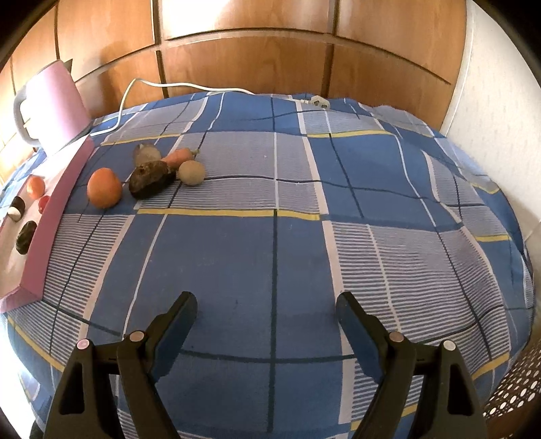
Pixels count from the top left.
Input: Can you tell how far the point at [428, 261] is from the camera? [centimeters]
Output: Somewhere near 13.8 centimeters.
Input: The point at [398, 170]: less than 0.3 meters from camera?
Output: Yes
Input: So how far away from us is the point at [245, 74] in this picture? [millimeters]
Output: I'd estimate 355 millimeters.
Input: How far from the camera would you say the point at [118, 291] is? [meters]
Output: The depth is 0.114 meters.
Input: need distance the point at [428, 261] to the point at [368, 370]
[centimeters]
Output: ~12.9 centimeters
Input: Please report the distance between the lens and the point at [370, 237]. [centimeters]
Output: 15.2 centimeters.
